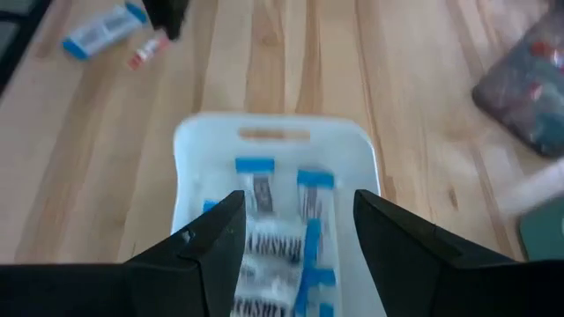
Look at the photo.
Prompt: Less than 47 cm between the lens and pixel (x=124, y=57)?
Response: yes

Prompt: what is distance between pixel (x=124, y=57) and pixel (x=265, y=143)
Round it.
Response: The actual distance between pixel (x=124, y=57) and pixel (x=265, y=143) is close to 20 cm.

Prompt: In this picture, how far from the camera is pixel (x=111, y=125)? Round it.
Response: Pixel (x=111, y=125) appears at a camera distance of 27 cm.

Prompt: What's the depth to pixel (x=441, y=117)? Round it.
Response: In this image, the depth of pixel (x=441, y=117) is roughly 33 cm.

